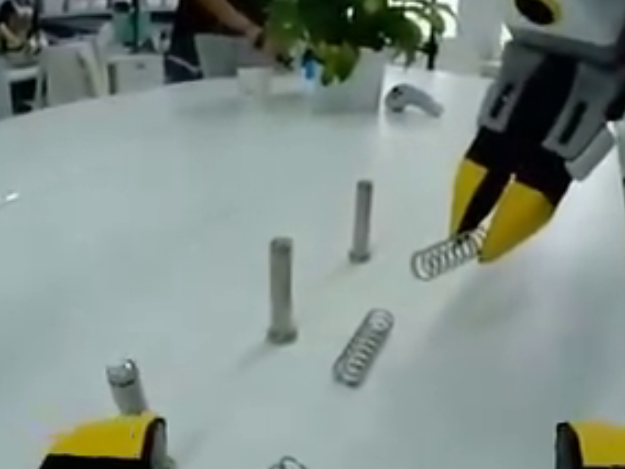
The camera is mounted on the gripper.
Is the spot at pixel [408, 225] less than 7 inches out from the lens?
No
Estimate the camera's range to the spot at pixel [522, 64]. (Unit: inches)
9.5 inches
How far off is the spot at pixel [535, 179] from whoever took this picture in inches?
8.6 inches
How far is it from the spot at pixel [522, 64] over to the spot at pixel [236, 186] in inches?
12.7 inches
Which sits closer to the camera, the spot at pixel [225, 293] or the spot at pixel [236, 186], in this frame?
The spot at pixel [225, 293]
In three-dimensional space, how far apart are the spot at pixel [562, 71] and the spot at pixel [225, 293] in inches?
9.8 inches
